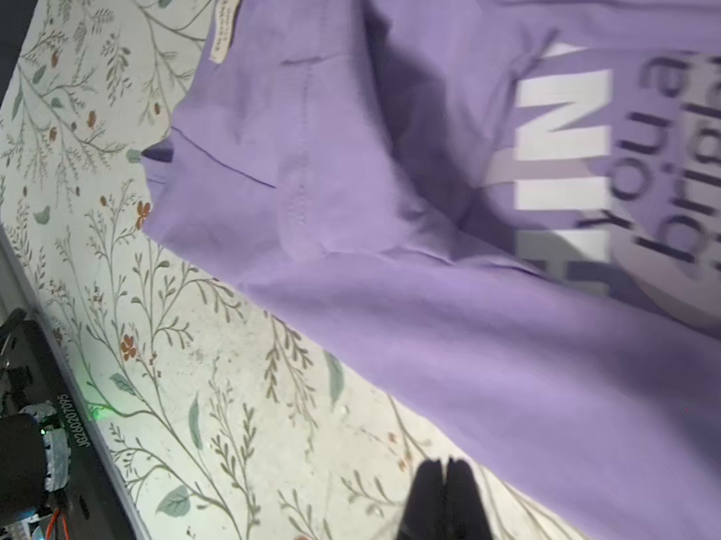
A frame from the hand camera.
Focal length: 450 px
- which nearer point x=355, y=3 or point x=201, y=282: point x=355, y=3
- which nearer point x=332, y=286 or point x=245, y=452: point x=332, y=286
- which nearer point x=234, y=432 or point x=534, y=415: point x=534, y=415
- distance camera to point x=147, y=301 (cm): 30.8
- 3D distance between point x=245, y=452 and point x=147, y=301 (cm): 11.4
